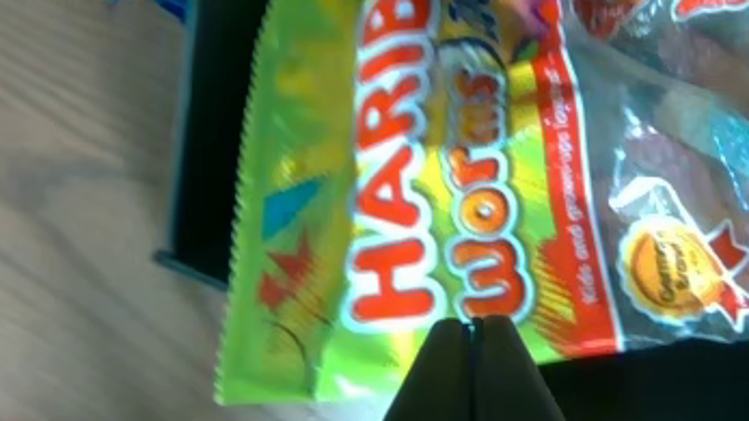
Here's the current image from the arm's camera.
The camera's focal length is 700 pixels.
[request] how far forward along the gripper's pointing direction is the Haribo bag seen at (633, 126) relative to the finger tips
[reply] 7.3 centimeters
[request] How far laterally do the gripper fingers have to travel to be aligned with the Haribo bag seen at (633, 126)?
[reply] right 3.9 centimeters
